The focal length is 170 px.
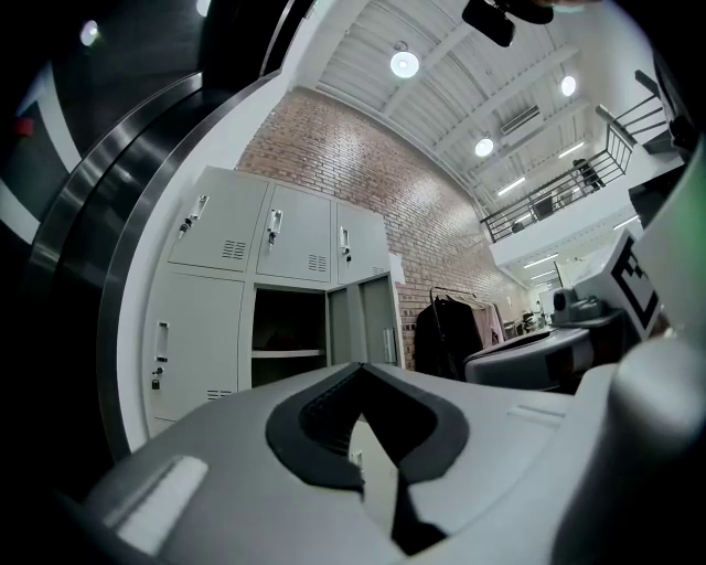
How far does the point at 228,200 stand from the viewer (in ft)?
1.608

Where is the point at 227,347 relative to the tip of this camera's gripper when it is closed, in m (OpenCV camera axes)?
(-0.354, 0.128, 0.263)

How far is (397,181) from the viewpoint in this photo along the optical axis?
6.706 ft

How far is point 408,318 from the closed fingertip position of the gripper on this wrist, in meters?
1.338

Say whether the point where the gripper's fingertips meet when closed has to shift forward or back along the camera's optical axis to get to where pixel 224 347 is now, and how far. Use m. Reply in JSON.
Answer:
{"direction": "forward", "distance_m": 0.258}

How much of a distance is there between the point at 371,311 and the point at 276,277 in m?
0.320

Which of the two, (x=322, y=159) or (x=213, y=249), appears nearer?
(x=213, y=249)

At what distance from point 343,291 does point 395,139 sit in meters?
3.832

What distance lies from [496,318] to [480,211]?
4602mm

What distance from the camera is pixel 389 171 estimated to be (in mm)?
2043

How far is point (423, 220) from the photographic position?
2.031 metres

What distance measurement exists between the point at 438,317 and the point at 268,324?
1.144 meters

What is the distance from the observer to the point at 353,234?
743mm

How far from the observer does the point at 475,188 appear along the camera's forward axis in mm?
4452

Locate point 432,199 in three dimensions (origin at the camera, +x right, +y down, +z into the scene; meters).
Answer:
(1.330, -1.387, 2.508)

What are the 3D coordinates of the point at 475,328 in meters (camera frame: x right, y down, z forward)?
(0.946, 0.371, 1.105)

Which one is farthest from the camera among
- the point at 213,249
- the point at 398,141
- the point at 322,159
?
the point at 398,141

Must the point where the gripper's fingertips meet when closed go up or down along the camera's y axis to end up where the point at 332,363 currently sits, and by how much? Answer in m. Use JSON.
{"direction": "down", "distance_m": 0.221}

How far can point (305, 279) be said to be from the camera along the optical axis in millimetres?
559

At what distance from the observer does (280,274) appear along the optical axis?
521 mm

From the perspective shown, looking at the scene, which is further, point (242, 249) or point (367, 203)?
point (367, 203)

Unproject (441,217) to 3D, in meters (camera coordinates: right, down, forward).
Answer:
(1.410, -1.017, 2.419)

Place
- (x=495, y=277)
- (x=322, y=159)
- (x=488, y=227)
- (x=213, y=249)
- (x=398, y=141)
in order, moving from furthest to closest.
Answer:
(x=488, y=227) > (x=495, y=277) > (x=398, y=141) > (x=322, y=159) > (x=213, y=249)

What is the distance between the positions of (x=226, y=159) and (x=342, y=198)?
939 millimetres

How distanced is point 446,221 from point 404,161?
4.204ft

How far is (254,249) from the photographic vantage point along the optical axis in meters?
0.497

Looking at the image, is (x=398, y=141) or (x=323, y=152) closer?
(x=323, y=152)
